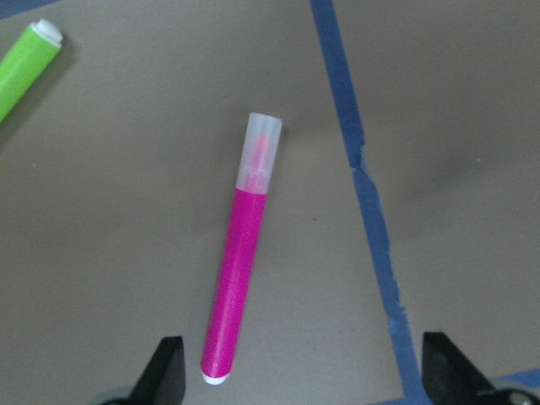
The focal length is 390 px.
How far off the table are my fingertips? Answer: To bring its tips level with the table, the hand must descend 3.4 cm.
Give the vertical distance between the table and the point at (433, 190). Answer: Relative to the table, the height of the point at (433, 190) is 0.0 cm.
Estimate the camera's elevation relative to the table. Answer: The camera is 18.7 cm above the table.
